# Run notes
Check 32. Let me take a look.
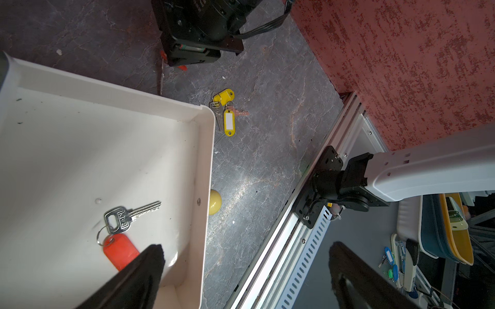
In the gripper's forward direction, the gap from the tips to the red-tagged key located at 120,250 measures 5.6 cm.
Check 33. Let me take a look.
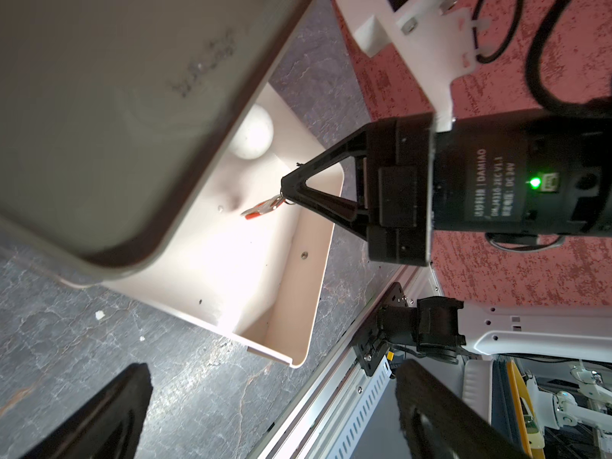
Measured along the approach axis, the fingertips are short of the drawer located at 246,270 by 14.4 cm.
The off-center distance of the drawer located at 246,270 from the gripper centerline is 2.6 cm left.
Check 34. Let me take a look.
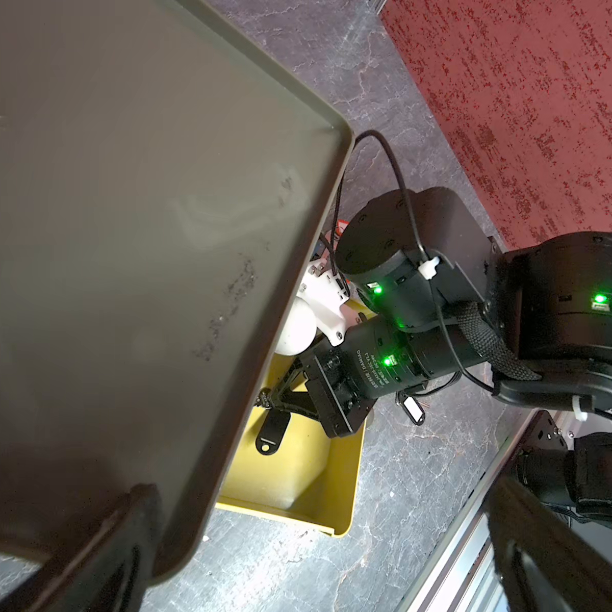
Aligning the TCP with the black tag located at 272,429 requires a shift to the left.
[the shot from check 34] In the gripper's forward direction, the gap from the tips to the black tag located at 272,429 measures 17.6 cm.
